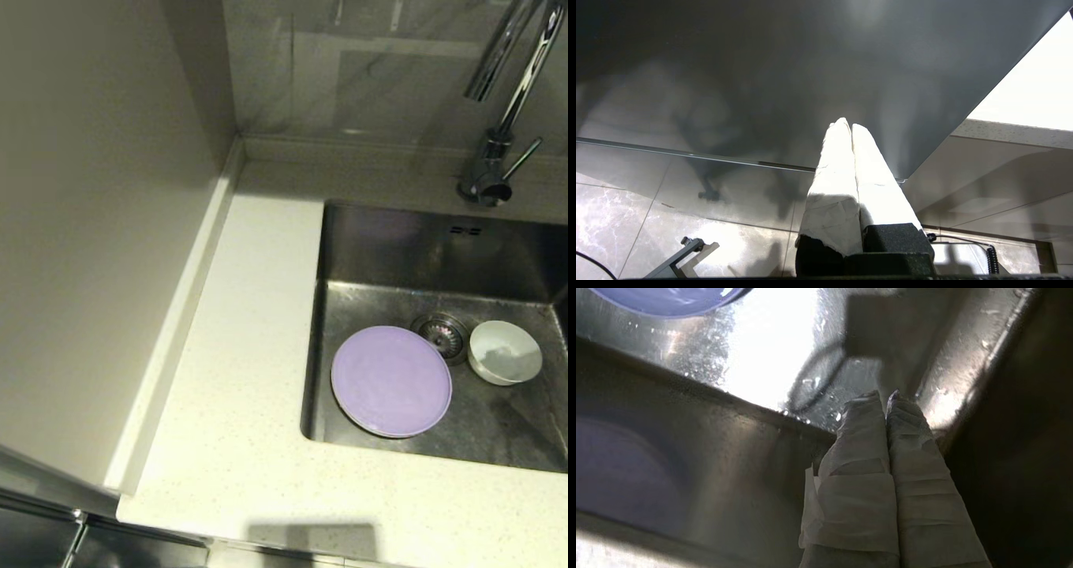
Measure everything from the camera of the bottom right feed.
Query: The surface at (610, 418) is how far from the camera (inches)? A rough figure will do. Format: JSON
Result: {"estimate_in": 11}
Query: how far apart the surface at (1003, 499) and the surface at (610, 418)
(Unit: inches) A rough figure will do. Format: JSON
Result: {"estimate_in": 13}
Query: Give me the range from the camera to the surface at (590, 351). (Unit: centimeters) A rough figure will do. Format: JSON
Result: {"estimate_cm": 35}
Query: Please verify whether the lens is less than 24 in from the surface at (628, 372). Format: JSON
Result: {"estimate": true}
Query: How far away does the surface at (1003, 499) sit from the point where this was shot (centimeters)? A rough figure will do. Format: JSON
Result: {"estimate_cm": 29}
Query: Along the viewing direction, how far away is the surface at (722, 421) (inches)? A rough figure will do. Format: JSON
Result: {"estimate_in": 13}
